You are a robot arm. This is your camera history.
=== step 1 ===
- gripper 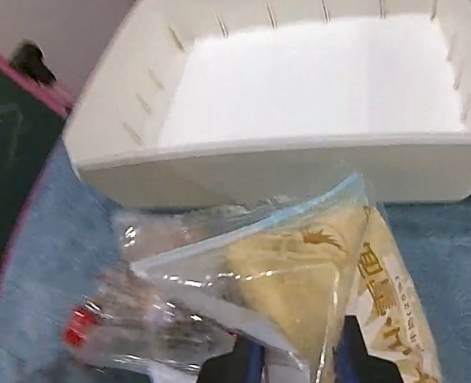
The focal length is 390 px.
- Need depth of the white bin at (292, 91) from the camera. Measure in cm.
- 34.8 cm.
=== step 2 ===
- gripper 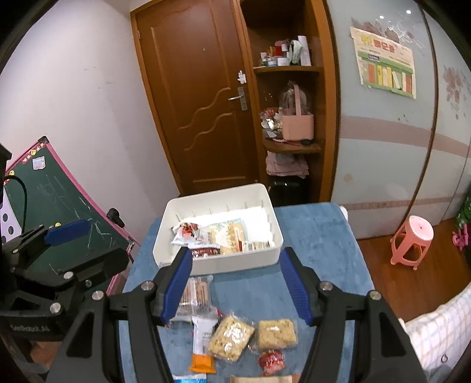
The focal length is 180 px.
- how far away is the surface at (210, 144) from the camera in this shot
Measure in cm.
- 150.7 cm.
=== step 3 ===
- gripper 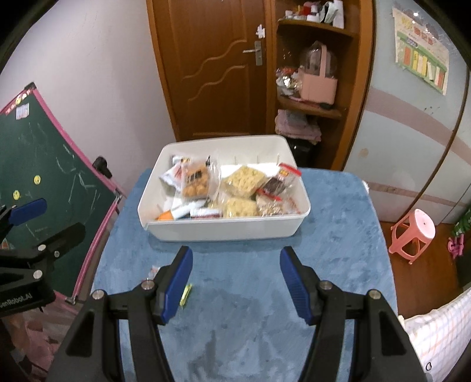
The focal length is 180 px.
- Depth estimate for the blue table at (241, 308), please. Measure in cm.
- 26.6 cm.
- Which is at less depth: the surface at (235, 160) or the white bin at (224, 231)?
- The white bin at (224, 231).
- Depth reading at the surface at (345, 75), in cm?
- 51.9 cm.
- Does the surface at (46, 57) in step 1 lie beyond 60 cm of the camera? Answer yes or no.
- Yes.
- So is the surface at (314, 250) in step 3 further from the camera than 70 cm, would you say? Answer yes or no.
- No.
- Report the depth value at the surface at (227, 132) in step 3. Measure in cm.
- 150.5 cm.
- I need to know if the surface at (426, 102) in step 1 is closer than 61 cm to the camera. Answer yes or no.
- Yes.
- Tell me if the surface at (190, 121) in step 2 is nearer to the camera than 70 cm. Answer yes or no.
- No.
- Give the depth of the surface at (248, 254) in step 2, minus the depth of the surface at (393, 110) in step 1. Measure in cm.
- 7.6 cm.
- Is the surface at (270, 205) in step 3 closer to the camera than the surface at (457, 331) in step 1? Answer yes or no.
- No.
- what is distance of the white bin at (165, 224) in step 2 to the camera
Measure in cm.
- 50.3 cm.
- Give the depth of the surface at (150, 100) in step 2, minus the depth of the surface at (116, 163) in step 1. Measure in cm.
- 98.7 cm.
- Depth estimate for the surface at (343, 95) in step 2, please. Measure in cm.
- 57.8 cm.
